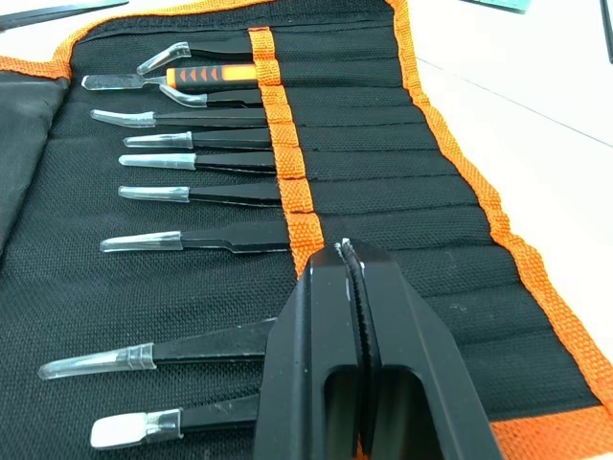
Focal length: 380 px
* **estimated 3D distance, the surface at (193, 207) to the surface at (388, 26):** 5.4 in
* **depth order the surface at (388, 26) vs the surface at (502, 112) - farther:** The surface at (388, 26)
* **distant one of the surface at (570, 125), the surface at (495, 265):** The surface at (570, 125)
